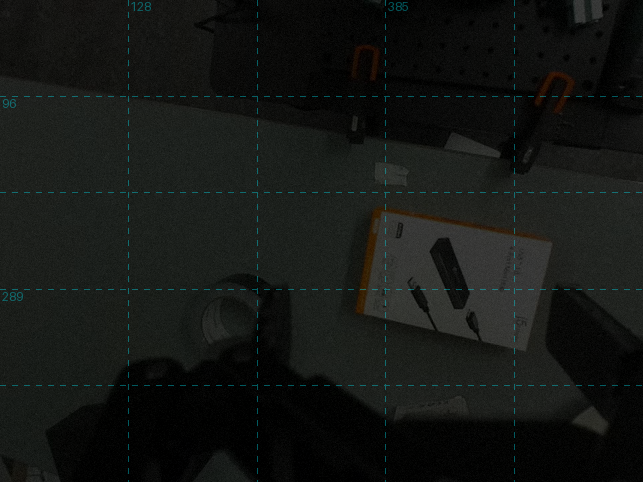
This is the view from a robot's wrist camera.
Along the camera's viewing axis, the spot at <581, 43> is 20 inches out.
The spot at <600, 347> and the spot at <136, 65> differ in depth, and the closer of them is the spot at <600, 347>.
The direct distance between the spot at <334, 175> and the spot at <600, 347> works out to 20 inches.
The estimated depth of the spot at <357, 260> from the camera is 24 inches.
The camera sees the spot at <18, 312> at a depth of 30 inches.
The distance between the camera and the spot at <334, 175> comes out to 24 inches.
